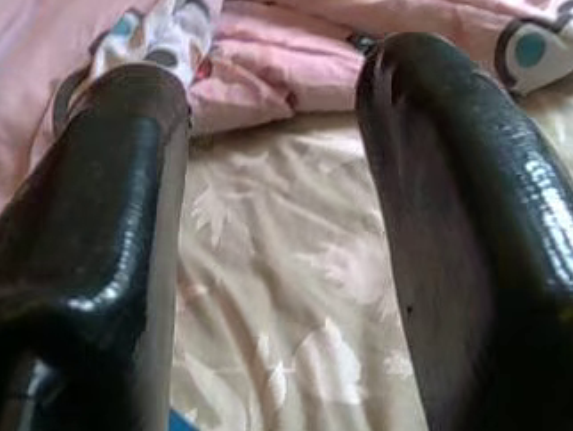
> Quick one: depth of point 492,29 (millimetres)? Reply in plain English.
Relative to the camera, point 492,29 sits at a depth of 587 mm.
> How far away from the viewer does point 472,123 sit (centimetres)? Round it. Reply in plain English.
Looking through the camera, point 472,123 is about 8 cm away.
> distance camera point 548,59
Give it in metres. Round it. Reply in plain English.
Seen from the camera, point 548,59 lies at a depth of 0.60 m.
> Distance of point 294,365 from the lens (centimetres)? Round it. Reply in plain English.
From where the picture was taken, point 294,365 is about 44 cm away.
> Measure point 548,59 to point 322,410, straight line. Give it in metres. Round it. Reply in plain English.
The actual distance between point 548,59 and point 322,410 is close to 0.36 m.
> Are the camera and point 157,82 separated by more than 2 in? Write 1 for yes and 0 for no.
1
